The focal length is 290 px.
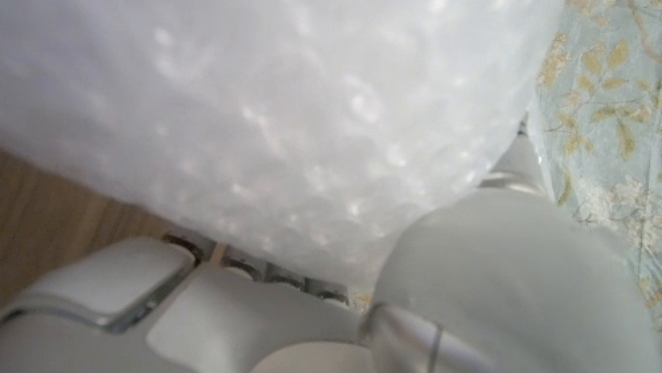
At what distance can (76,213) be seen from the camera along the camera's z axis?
0.607 ft

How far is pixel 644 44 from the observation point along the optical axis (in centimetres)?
48.0

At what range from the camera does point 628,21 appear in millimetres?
488

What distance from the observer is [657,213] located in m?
0.425

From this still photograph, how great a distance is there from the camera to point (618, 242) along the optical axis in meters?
0.419

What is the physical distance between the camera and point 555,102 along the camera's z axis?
0.472 meters

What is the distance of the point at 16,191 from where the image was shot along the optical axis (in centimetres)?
15.3

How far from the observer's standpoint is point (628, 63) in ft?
1.565
